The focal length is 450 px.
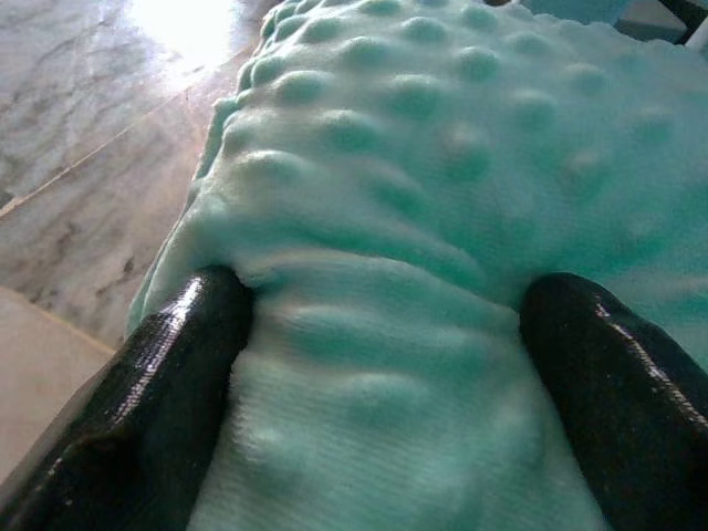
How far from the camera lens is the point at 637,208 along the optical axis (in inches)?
3.90

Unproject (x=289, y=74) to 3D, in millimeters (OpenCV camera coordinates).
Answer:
(-17, -46, 109)

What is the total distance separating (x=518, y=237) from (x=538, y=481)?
0.157 ft

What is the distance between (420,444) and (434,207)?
0.048 metres

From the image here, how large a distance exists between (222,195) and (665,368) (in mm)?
82

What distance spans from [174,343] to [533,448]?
0.060m

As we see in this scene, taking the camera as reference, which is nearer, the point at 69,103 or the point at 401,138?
the point at 401,138

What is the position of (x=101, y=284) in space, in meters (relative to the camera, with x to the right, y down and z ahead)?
(-0.309, 0.025, 0.536)

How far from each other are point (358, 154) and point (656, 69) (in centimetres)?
9.0

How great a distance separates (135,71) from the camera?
757 mm

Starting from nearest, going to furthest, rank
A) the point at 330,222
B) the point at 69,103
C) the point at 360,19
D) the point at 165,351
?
the point at 165,351 → the point at 330,222 → the point at 360,19 → the point at 69,103

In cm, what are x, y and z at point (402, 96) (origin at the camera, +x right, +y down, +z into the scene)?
(1.0, -3.7, 10.0)

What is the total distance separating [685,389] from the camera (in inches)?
2.47

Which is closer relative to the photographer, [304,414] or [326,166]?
[304,414]

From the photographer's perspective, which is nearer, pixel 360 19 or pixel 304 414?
pixel 304 414

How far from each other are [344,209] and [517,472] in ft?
0.181

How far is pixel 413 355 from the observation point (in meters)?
0.077

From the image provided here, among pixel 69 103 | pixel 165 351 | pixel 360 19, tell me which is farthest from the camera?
pixel 69 103

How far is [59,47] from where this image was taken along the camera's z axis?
73.7cm

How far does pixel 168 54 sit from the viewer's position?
0.804 metres

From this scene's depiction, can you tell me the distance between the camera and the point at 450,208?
9.6 cm

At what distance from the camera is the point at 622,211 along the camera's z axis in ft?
0.324

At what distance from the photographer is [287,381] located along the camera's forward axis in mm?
74
